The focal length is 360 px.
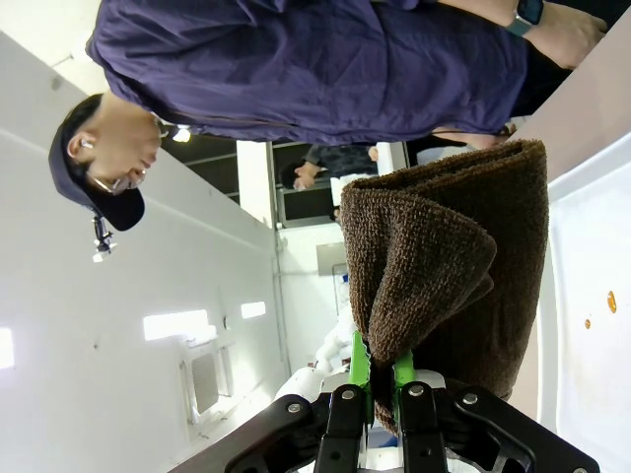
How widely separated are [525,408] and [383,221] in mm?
566

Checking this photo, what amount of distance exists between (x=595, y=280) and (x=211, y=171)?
686.2 centimetres

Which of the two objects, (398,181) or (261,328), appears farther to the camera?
(261,328)

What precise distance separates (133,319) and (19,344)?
0.98 m

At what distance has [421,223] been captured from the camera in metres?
0.10

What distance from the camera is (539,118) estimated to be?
37.5 centimetres

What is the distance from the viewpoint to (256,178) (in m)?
6.57

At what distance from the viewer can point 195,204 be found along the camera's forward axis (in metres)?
3.46

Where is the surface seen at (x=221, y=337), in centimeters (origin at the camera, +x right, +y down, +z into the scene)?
(-91.7, 92.8, 356.0)

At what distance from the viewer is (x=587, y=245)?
31.5 centimetres

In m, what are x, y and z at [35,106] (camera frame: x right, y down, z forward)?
(-1.479, -0.758, 1.429)

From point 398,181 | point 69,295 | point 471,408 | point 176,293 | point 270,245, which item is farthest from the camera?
point 270,245

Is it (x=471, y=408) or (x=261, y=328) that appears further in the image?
(x=261, y=328)

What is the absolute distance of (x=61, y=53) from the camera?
6.301 ft

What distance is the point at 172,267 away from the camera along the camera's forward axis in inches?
111.62

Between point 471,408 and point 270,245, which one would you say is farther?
point 270,245

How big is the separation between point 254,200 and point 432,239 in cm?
652.9

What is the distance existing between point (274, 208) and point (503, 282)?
6.57 meters

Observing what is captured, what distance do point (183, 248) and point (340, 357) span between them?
5.480ft

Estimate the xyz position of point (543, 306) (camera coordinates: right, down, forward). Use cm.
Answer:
(30.2, 7.7, 39.5)

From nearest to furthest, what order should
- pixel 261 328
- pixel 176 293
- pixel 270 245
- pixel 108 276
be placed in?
pixel 108 276, pixel 176 293, pixel 261 328, pixel 270 245

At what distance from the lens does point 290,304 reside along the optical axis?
6.25 meters

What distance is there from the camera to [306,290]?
6.28 meters
